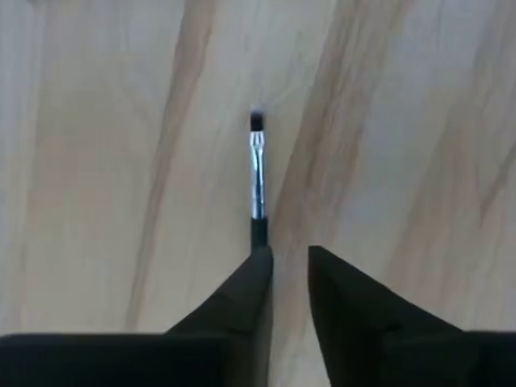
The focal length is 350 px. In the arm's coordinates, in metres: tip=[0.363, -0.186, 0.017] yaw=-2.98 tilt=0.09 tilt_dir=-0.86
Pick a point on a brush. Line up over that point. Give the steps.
Brush: at (258, 176)
Going straight down, the gripper lands at: (282, 229)
Error right in the image ~ -0.009 m
Error up in the image ~ 0.021 m
Image right, in the arm's axes = (cos(yaw), sin(yaw)) = (cos(-2.98), sin(-2.98)) = (-0.987, -0.161)
Image up, in the arm's axes = (-sin(yaw), cos(yaw)) = (0.161, -0.987)
Move = error right * image right + error up * image up = -0.009 * (-0.987, -0.161) + 0.021 * (0.161, -0.987) = (0.012, -0.019) m
Goal = tip + move = (0.363, -0.186) + (0.012, -0.019) = (0.375, -0.205) m
Distance to move = sqrt(0.012**2 + (-0.019)**2) = 0.022 m
Lined up already (within 0.02 m)? 0.022 >= 0.02, so no
